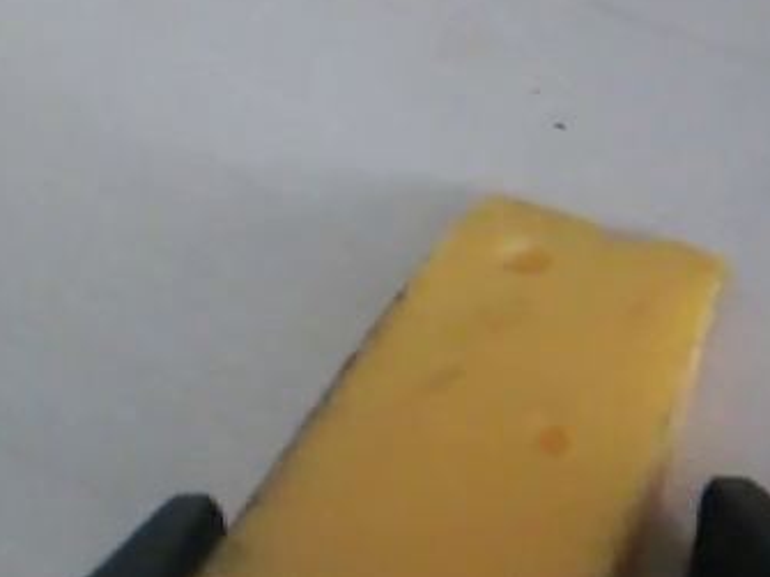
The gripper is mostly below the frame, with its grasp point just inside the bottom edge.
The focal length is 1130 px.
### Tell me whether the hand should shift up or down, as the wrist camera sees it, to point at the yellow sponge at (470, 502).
Up.

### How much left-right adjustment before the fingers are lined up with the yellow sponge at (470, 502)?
0.1 cm right.

